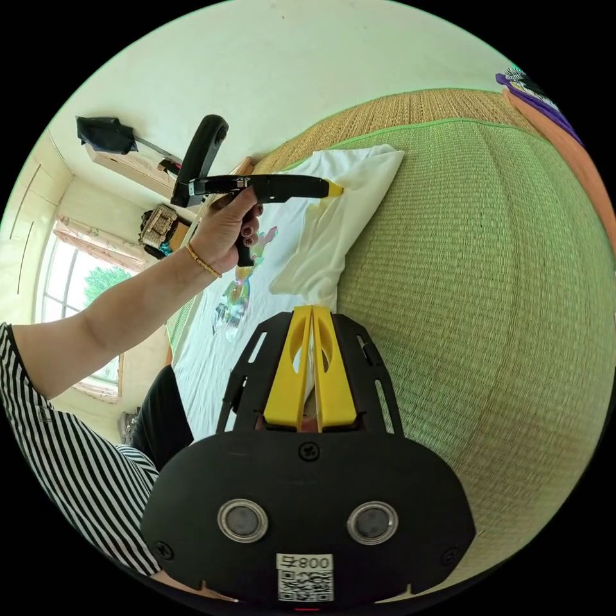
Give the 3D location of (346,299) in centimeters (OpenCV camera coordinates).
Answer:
(3.8, -1.3, 18.7)

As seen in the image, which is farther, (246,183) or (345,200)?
(345,200)

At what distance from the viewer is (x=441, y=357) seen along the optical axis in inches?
4.42

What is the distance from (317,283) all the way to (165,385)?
0.685 metres

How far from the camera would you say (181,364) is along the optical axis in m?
0.484

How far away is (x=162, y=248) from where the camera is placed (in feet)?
6.067

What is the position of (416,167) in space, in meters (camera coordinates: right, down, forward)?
(0.138, -0.189, 0.165)

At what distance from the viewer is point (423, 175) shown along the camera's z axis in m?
0.156

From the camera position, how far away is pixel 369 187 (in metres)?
0.199

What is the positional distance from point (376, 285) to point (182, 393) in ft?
1.871

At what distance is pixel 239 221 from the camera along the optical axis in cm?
18.7

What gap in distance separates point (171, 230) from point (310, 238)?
102.05 inches

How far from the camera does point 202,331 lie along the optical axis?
17.25 inches

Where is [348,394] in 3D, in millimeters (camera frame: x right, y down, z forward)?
(15, 33, 66)

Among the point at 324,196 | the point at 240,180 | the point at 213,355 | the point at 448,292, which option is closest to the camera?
the point at 448,292

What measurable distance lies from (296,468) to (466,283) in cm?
16.2

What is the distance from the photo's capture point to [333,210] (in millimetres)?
226

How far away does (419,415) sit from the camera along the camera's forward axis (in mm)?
108

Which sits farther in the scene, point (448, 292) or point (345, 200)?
point (345, 200)

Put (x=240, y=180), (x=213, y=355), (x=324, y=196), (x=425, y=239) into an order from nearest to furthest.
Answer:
(x=425, y=239)
(x=240, y=180)
(x=324, y=196)
(x=213, y=355)

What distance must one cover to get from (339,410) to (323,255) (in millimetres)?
184

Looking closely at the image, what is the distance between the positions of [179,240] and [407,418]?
284.8cm
